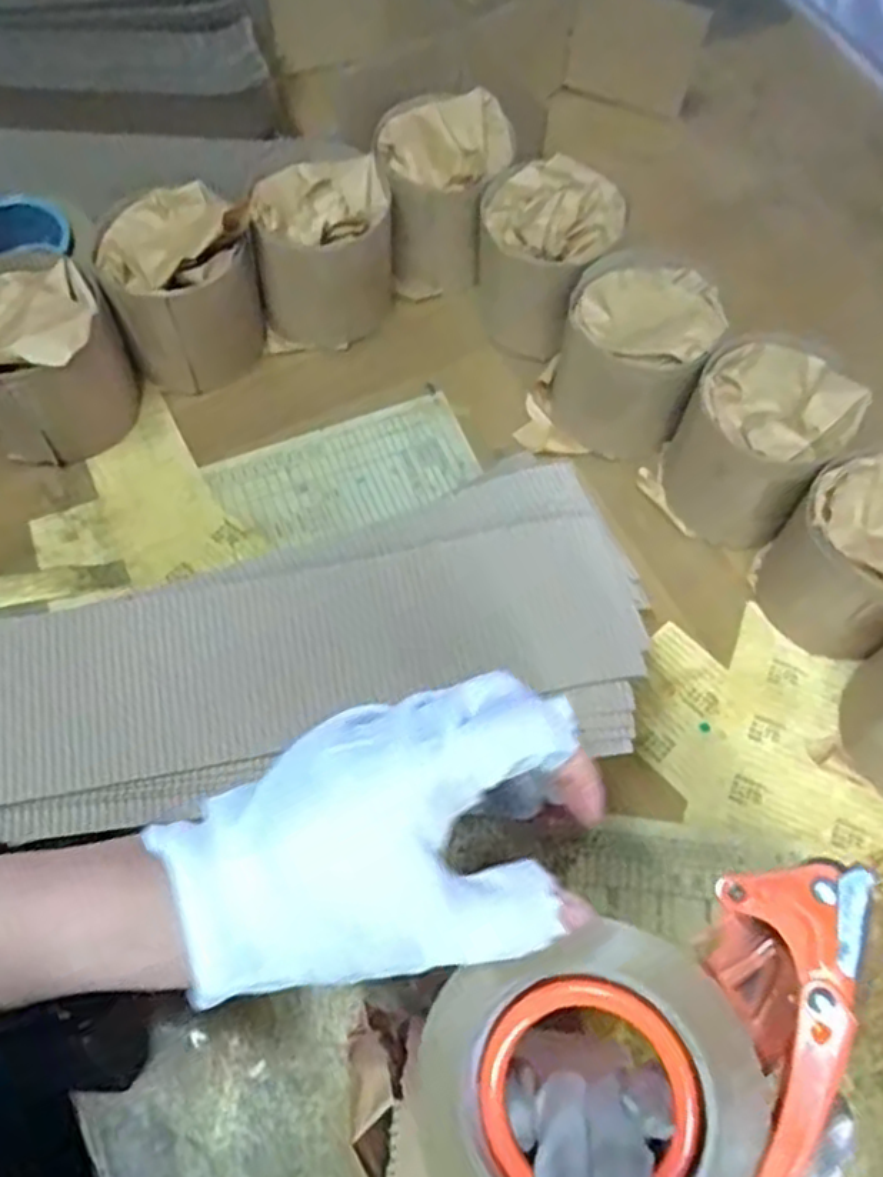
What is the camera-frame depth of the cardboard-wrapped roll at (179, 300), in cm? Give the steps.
Edge pixels: (188, 181), (187, 395)
Physical size across the line of sight ≈ 14.9 cm
Apparent size = √((188 − 187)² + (395 − 181)²) = 214 px
Focal length ≈ 880 px
Distance from the camera = focal length × physical size / apparent size = 880 × 14.9 / 214 = 61.3 cm
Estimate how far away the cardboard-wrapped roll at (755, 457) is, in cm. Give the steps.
Edge pixels: (815, 353), (689, 536)
Physical size across the line of sight ≈ 14.3 cm
Apparent size = √((815 − 689)² + (536 − 353)²) = 222 px
Distance from the camera = focal length × physical size / apparent size = 880 × 14.3 / 222 = 56.7 cm
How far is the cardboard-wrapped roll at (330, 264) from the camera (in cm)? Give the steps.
Edge pixels: (321, 160), (321, 349)
Physical size across the line of sight ≈ 13.5 cm
Apparent size = 349 − 160 = 189 px
Distance from the camera = focal length × physical size / apparent size = 880 × 13.5 / 189 = 62.9 cm
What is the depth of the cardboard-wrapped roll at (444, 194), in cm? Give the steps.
Edge pixels: (438, 95), (438, 296)
Physical size across the line of sight ≈ 15.0 cm
Apparent size = 296 − 95 = 201 px
Distance from the camera = focal length × physical size / apparent size = 880 × 15.0 / 201 = 65.7 cm
